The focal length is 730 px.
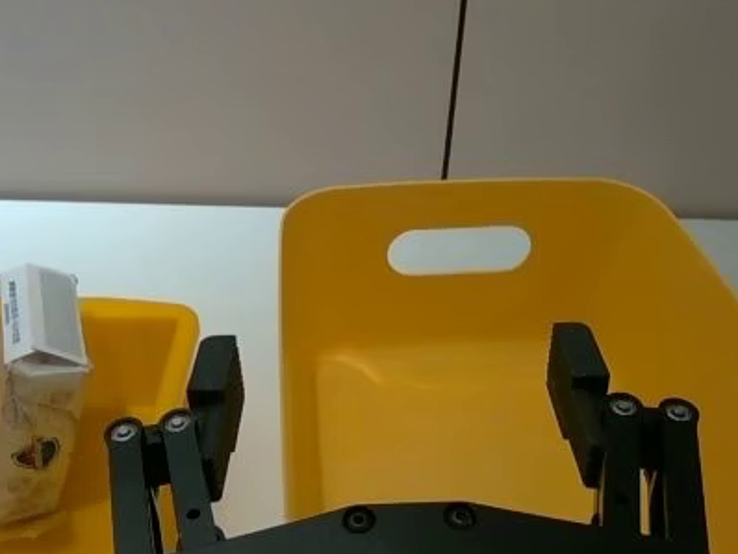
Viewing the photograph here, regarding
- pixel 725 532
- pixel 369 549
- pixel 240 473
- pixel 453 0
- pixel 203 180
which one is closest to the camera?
pixel 369 549

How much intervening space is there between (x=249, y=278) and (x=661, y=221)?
0.886 feet

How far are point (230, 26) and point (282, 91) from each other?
59 mm

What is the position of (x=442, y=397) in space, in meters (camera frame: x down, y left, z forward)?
(0.071, -0.043, 0.436)

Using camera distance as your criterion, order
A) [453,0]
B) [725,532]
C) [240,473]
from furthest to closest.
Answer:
[453,0]
[240,473]
[725,532]

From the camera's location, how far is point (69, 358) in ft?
0.992

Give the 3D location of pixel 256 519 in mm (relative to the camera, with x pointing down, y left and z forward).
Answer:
(122, 56, 370)

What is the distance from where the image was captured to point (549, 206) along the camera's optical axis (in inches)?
16.06

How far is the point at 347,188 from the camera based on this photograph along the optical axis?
378 millimetres

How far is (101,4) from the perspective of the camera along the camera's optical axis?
473 mm

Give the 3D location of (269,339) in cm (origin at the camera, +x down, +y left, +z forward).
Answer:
(4.0, 6.3, 46.6)

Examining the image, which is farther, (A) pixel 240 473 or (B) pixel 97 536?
(A) pixel 240 473

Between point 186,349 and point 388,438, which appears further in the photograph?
point 388,438

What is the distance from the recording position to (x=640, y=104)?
0.533 metres

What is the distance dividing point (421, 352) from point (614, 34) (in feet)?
0.839

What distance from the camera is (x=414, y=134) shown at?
55.0 centimetres

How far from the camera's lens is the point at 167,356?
0.385 m

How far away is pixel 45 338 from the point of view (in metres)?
0.302

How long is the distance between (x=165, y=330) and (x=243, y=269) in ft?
0.478

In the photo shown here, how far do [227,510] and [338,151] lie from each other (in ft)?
0.945

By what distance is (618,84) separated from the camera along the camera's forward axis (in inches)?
20.48

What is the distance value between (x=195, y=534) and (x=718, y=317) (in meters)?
0.288

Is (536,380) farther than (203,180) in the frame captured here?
No
